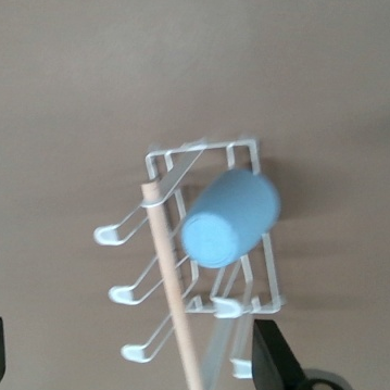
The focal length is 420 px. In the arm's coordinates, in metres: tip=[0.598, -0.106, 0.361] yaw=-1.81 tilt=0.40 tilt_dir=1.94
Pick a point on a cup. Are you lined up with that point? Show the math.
Cup: at (228, 219)
Going straight down, the gripper lands at: (247, 147)
Gap right in the picture ≈ 0.005 m, after correcting for the viewing angle (in raw pixels, the point is left of the landing spot)
Gap up in the picture ≈ -0.029 m
Picture right, in the arm's axes = (cos(yaw), sin(yaw)) = (cos(-1.81), sin(-1.81)) = (-0.237, -0.972)
Picture up, in the arm's axes = (-sin(yaw), cos(yaw)) = (0.972, -0.237)
Move = gap right × picture right + gap up × picture up = 0.005 × (-0.237, -0.972) + (-0.029) × (0.972, -0.237) = (-0.029, 0.002) m
New position = tip + move = (0.598, -0.106) + (-0.029, 0.002) = (0.569, -0.104) m
Length of the move = √((-0.029)² + 0.002²) = 0.029 m
Lined up (within 0.02 m)? 0.029 ≥ 0.02, so no
